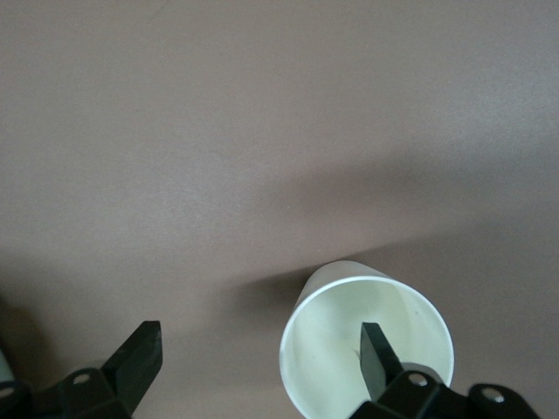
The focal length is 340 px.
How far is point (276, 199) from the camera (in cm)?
23.1
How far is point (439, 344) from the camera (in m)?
0.155
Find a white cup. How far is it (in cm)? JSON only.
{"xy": [346, 294], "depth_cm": 23.1}
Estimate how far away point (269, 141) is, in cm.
22.9
